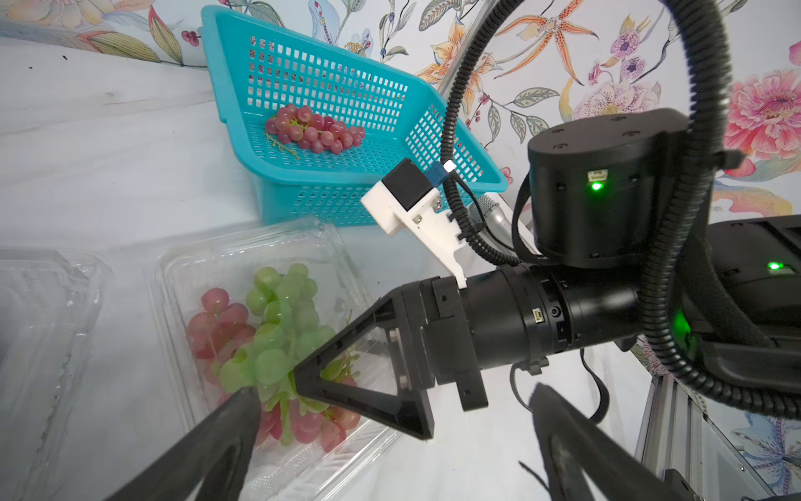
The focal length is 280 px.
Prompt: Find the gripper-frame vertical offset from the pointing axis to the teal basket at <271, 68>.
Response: 11.4 cm up

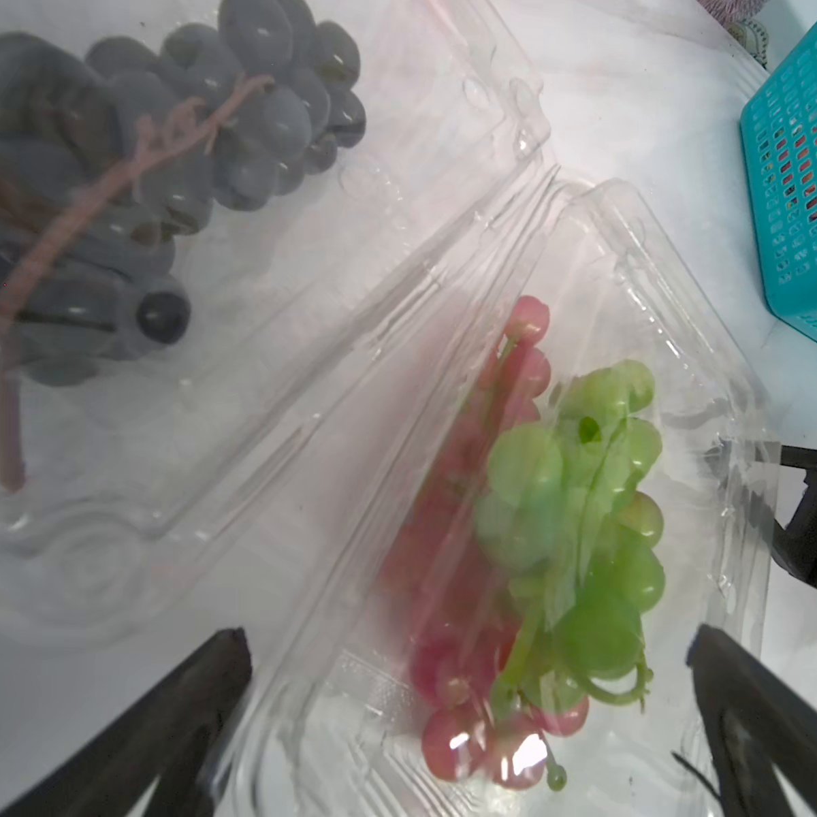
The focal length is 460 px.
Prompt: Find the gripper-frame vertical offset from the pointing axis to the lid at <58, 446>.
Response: 2.7 cm up

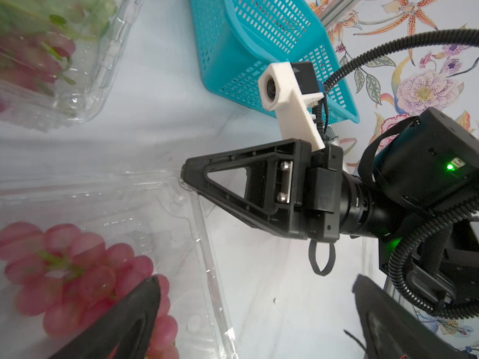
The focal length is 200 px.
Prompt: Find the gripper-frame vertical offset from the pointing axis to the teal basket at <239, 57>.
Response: 9.6 cm up

